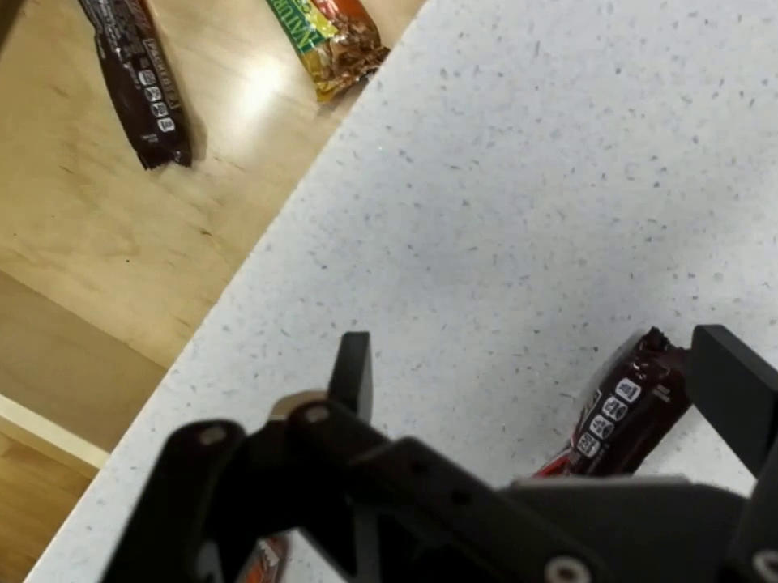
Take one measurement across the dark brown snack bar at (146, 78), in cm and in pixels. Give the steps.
Physical size: about 3.4 cm
Opposite edges: (108, 91), (170, 71)
Size in the image = sqrt((170 - 108)^2 + (91 - 71)^2) = 65 px
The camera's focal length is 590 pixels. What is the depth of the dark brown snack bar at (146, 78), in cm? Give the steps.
Depth = focal length * physical size / size in the image = 590 * 3.4 / 65 = 30.9 cm
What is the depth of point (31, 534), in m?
1.38
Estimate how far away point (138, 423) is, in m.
0.25
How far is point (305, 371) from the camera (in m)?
0.24
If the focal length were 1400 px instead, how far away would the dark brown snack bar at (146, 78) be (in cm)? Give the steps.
Depth = focal length * physical size / size in the image = 1400 * 3.4 / 65 = 73.2 cm
